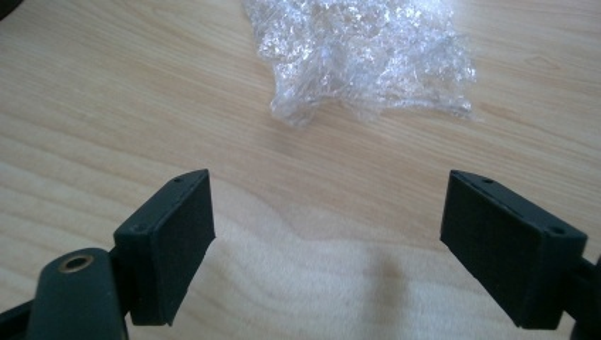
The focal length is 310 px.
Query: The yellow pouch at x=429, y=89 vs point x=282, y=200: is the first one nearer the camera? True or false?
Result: No yellow pouch in view, so I can't say.
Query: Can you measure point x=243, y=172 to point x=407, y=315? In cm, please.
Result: Roughly 8.6 centimeters in a straight line.
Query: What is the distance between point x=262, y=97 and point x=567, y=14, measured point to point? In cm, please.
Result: Looks like 24.3 centimeters.
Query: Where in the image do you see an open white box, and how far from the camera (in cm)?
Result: I'd need a view that shows the open white box, and this one doesn't.
